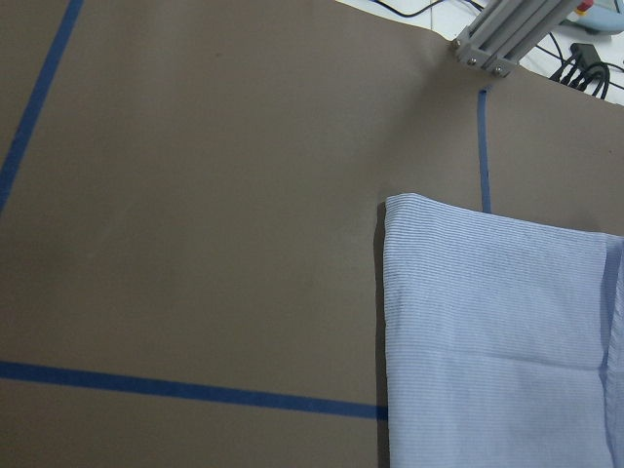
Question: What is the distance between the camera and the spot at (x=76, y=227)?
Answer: 310 millimeters

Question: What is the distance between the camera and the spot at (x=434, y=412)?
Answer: 340 millimeters

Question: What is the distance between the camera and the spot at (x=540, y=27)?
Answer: 452 millimeters

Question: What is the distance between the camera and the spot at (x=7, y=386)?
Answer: 267 millimeters

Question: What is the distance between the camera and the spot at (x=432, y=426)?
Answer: 335 millimeters

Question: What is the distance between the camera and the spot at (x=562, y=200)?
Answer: 479 millimeters

